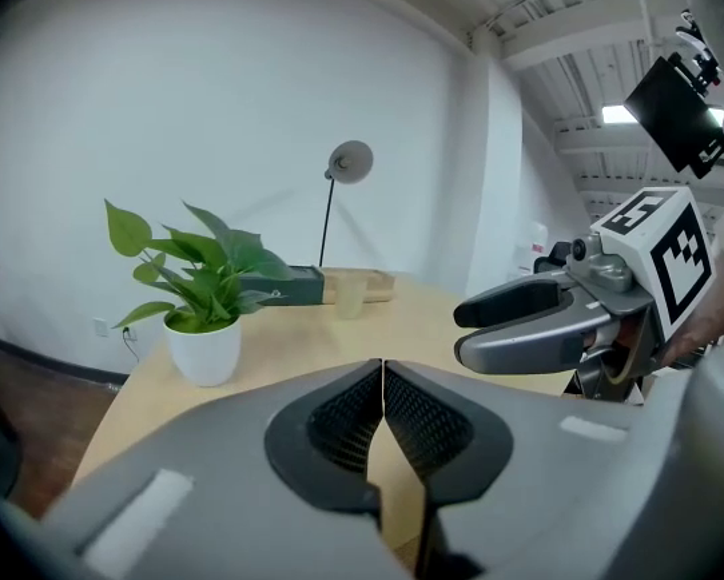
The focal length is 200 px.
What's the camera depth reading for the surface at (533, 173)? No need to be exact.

About 156 centimeters

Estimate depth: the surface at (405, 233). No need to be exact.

About 113 centimeters

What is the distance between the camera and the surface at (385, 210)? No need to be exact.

About 104 centimeters

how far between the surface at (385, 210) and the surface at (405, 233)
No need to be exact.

About 19 centimeters

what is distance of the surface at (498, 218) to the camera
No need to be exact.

About 111 centimeters

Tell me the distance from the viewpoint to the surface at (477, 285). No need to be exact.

About 119 centimeters

